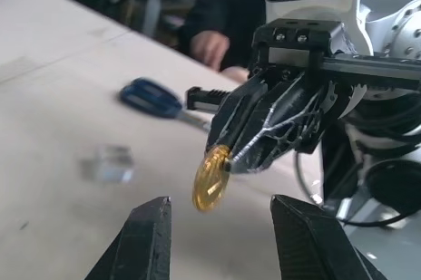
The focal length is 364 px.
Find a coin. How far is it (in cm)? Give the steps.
Position in the image: (212, 177)
Opposite edges: (202, 211), (221, 145)
Size in the image = sqrt((221 - 202)^2 + (211 - 145)^2) = 69 px
Physical size: about 2.4 cm
Distance = focal length * physical size / size in the image = 364 * 2.4 / 69 = 12.7 cm
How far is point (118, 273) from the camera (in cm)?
6.6
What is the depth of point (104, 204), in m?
0.303
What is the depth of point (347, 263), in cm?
6.5
